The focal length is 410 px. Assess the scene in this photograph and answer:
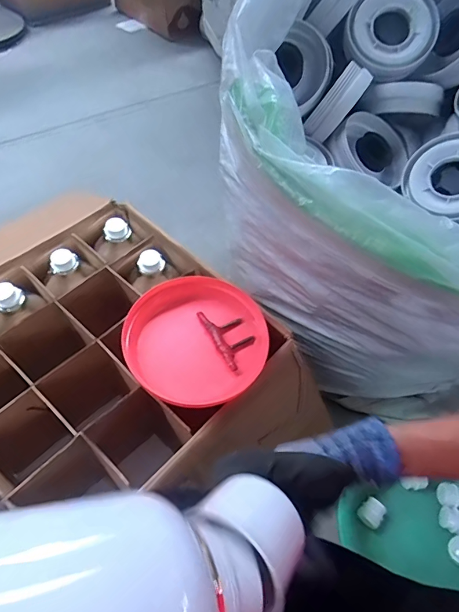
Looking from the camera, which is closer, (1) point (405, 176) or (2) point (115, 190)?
(1) point (405, 176)

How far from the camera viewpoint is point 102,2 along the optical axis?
1948 millimetres

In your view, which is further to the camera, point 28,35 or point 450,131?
point 28,35

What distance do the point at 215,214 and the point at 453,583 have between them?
98.7cm

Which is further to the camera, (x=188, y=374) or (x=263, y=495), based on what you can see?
(x=188, y=374)

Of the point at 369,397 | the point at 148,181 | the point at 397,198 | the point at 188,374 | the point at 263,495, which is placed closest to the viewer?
the point at 263,495

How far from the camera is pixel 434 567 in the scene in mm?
747

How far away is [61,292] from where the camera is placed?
792 millimetres

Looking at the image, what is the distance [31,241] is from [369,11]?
79.4 cm

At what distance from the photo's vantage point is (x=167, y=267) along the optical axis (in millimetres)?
837

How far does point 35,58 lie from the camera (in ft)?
6.27

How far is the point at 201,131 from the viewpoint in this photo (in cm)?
108.3

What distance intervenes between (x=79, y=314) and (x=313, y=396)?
0.45 metres

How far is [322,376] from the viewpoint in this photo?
84.3 cm

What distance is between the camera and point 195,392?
0.65m

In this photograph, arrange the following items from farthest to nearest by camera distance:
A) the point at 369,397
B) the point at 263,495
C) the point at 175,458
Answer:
the point at 369,397, the point at 175,458, the point at 263,495

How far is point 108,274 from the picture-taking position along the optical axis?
2.574 feet

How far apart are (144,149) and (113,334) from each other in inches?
28.99

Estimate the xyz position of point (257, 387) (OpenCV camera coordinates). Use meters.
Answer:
(0.045, 0.134, 0.674)

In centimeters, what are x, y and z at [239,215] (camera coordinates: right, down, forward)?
(1.7, -14.9, 67.2)

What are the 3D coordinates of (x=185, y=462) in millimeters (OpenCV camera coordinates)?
(-64, 228, 599)

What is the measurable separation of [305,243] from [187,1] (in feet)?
5.40

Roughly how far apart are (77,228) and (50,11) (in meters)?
1.64
